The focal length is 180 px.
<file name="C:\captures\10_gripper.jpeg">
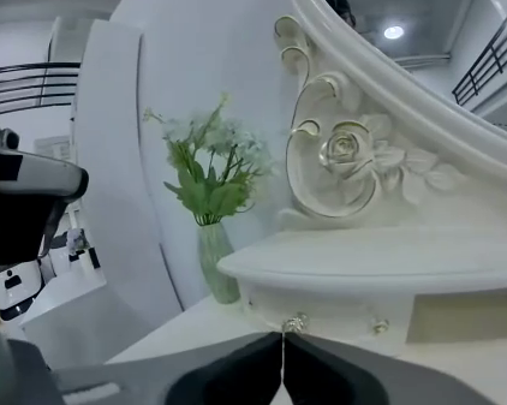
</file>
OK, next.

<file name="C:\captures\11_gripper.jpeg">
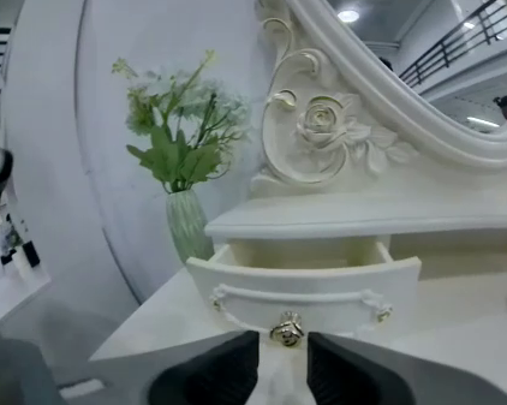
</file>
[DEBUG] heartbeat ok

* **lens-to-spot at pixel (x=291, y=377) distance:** 3.7 inches
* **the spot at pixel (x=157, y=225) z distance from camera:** 19.0 inches
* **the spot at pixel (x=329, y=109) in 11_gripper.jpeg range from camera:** 8.4 inches
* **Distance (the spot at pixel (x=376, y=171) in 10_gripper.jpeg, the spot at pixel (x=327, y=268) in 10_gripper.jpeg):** 5.6 inches
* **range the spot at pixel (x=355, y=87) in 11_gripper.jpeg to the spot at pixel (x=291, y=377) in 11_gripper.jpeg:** 12.9 inches
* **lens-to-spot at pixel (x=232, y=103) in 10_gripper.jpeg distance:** 15.7 inches
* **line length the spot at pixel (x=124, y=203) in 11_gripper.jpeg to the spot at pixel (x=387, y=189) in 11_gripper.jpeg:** 25.5 inches
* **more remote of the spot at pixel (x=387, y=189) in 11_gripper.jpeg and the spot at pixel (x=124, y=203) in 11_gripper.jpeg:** the spot at pixel (x=124, y=203) in 11_gripper.jpeg
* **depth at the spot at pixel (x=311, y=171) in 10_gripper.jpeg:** 9.4 inches
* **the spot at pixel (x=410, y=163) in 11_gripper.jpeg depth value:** 8.0 inches
